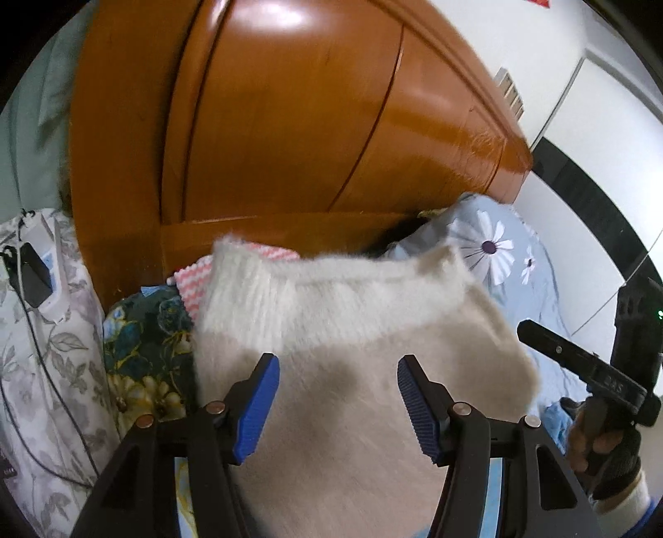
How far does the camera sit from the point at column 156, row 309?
33.9cm
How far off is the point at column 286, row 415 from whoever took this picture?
12.5cm
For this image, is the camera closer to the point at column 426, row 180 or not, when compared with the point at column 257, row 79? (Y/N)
N
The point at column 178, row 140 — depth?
22.9cm
